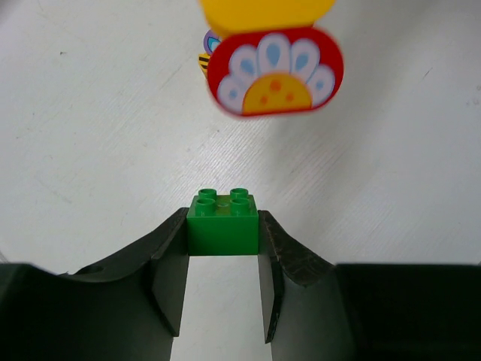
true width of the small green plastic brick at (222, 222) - 3.1 centimetres.
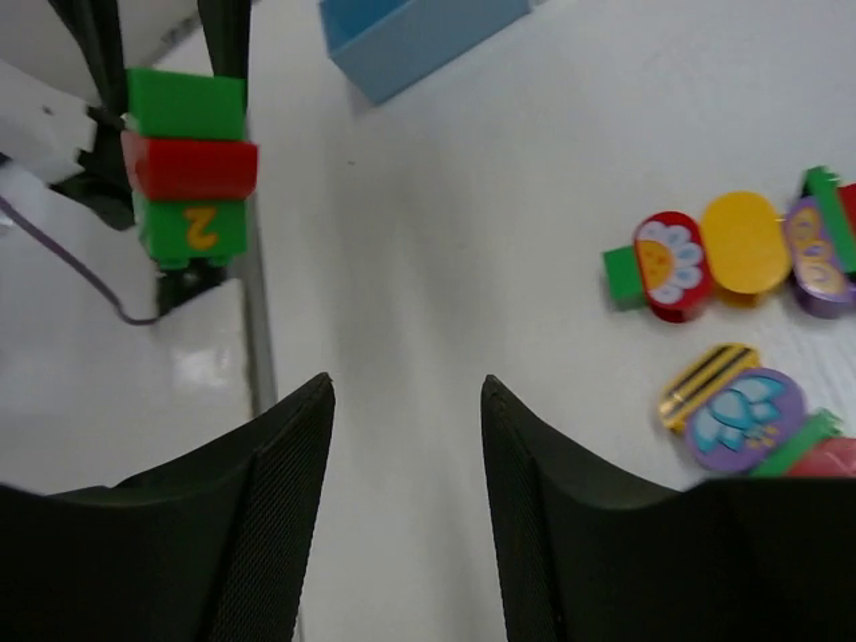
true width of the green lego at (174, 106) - 1.9 centimetres.
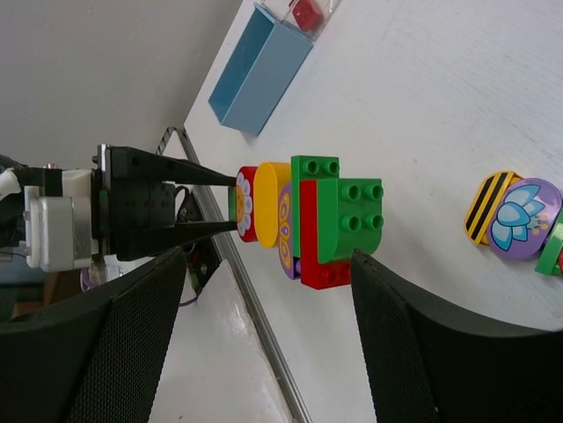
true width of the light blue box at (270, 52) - 10.3 centimetres.
